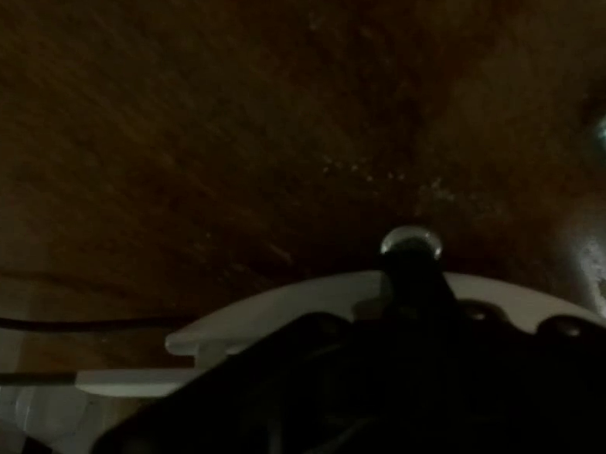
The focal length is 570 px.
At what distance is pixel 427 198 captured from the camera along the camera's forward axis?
0.542 ft

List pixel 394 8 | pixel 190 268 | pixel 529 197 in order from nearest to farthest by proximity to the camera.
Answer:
1. pixel 394 8
2. pixel 529 197
3. pixel 190 268

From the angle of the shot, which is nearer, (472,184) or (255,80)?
(255,80)

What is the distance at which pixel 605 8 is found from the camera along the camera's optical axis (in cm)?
11.6

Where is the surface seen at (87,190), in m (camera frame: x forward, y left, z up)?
(0.158, 0.060, 0.010)

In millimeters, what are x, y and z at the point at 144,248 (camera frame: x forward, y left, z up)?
(182, 51, -7)

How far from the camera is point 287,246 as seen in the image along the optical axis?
7.23 inches

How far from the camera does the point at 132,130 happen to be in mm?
140

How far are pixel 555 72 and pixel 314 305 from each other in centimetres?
8.4

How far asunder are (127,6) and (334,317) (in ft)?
0.251

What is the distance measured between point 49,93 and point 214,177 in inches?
1.78

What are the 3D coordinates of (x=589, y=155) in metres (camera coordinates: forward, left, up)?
(0.152, -0.077, 0.019)

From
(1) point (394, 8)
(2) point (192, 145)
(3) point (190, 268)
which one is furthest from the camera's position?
(3) point (190, 268)

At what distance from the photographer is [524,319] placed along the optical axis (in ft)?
0.509

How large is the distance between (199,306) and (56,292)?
0.051 m

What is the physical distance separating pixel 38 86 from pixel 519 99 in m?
0.112

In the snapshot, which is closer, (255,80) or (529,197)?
(255,80)

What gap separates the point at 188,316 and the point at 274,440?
12.2 centimetres

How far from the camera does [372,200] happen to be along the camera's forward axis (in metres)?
0.165

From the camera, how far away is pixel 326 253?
188mm

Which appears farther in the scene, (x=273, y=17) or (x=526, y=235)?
(x=526, y=235)

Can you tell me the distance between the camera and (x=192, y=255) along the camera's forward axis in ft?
0.611

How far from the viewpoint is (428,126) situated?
0.142 m
